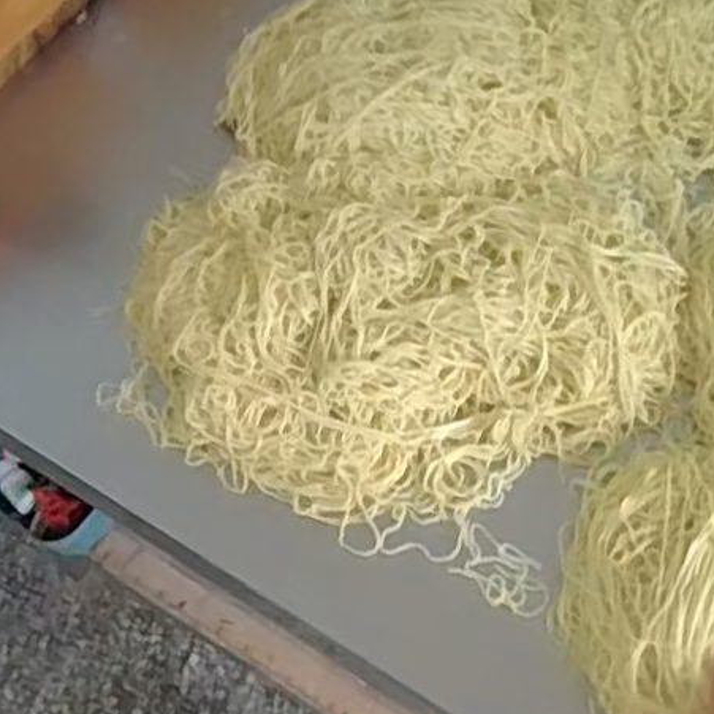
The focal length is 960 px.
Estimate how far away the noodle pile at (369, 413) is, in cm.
69.0
